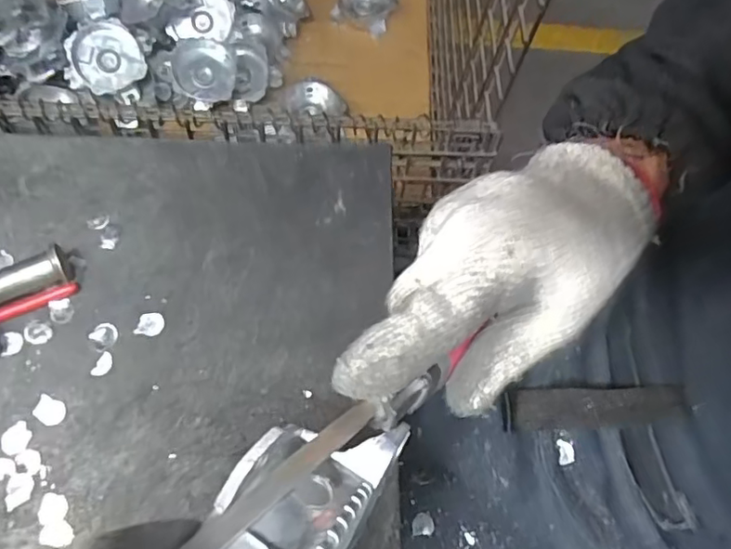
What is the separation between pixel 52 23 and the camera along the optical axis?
1074 mm

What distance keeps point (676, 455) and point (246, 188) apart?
0.311 metres

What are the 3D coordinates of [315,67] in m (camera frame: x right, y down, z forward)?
(-0.113, -0.461, 1.254)

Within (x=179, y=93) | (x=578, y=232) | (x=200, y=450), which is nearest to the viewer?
(x=578, y=232)

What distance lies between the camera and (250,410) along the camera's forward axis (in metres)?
0.338

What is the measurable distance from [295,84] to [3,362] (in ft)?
3.239

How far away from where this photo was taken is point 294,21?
122.2cm

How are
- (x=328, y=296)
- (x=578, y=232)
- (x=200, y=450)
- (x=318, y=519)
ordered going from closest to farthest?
(x=318, y=519), (x=578, y=232), (x=200, y=450), (x=328, y=296)

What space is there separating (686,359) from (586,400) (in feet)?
0.206

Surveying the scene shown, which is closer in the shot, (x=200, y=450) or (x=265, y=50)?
(x=200, y=450)

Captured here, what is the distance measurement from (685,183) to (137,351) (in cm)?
32.6

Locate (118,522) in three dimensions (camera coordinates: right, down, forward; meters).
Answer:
(-0.137, 0.137, 0.313)

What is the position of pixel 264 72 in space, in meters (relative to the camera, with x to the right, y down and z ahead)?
(-0.218, -0.432, 1.204)

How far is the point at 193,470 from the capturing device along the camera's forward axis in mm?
326

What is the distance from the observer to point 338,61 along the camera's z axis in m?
1.271

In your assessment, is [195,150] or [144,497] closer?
[144,497]

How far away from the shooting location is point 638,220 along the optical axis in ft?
0.926

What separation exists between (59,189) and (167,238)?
8.6 cm

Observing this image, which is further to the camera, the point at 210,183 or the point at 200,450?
the point at 210,183

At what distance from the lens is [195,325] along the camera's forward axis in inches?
14.08

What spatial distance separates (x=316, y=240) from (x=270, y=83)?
918 mm

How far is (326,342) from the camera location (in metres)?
0.360

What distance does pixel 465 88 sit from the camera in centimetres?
93.6
